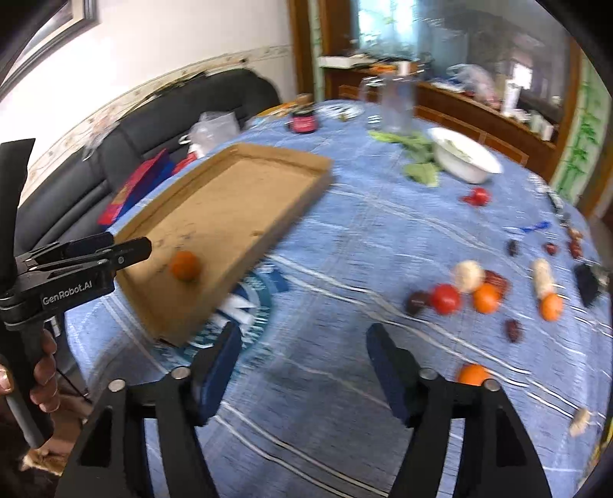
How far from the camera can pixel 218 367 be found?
8.0 centimetres

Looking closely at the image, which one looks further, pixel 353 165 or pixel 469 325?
pixel 353 165

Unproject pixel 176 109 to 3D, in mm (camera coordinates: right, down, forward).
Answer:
(-627, -766, 855)

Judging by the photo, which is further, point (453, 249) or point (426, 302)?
point (453, 249)

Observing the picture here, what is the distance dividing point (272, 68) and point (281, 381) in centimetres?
168.9

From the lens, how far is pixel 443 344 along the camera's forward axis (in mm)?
182

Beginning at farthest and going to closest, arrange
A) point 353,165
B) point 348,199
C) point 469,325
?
point 353,165
point 348,199
point 469,325

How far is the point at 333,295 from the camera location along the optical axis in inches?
8.78

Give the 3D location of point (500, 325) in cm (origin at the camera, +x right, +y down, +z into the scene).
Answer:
(21.5, 6.6, 18.2)

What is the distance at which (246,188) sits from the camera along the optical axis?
339 millimetres

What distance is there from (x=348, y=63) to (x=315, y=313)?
1188 mm

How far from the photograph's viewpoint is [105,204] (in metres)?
0.783

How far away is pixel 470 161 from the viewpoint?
0.281 meters

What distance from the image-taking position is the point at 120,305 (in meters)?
0.228

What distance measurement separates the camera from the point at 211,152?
433 mm

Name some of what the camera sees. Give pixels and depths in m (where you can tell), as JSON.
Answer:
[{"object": "dark jar", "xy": [304, 120], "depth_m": 0.439}, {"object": "white bowl", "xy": [464, 154]}, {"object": "glass jug", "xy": [394, 104]}, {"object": "shallow cardboard tray", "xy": [307, 199], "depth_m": 0.282}]

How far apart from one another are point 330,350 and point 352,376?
3.0 cm

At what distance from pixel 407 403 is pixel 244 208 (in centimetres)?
29.8
